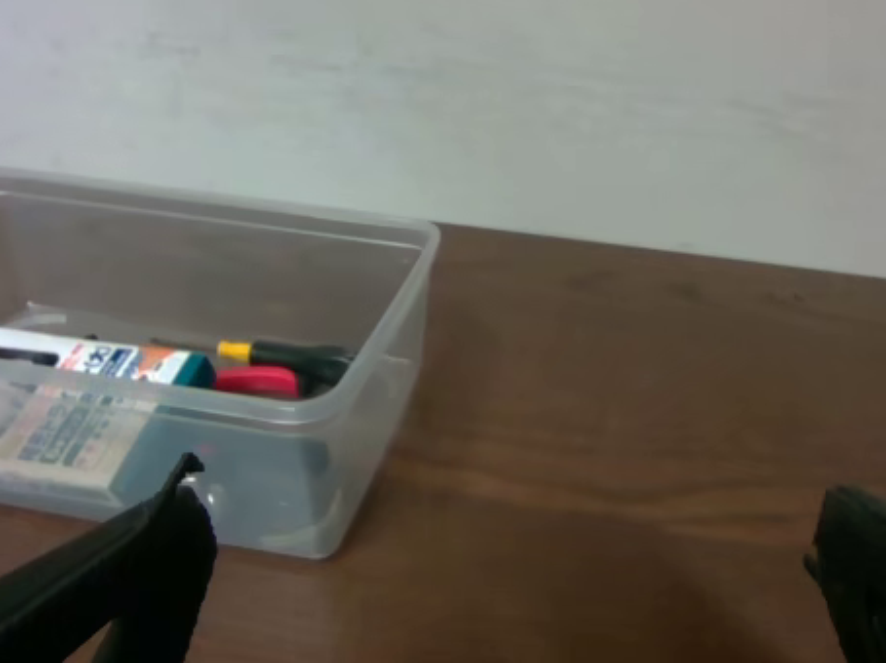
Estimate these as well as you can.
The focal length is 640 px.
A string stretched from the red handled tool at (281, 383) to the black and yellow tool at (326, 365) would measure 2.7 cm.
